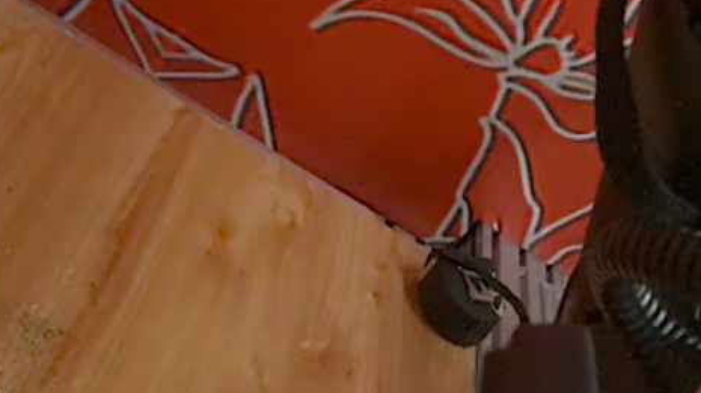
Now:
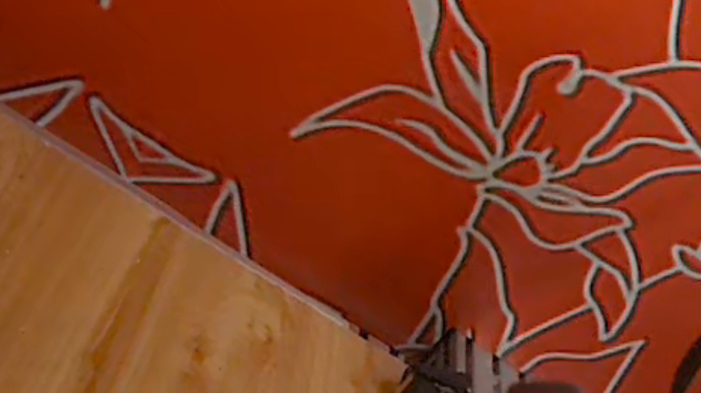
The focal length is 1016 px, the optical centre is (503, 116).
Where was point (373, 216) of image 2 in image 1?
[395, 108]
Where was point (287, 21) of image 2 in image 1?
out of view
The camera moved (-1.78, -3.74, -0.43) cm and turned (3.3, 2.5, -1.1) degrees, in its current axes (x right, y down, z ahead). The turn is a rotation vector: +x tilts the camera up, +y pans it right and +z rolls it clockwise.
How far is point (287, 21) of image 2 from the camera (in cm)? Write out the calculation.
In image 1: out of view, so can't triangulate
Estimated depth ≈ 74.9 cm
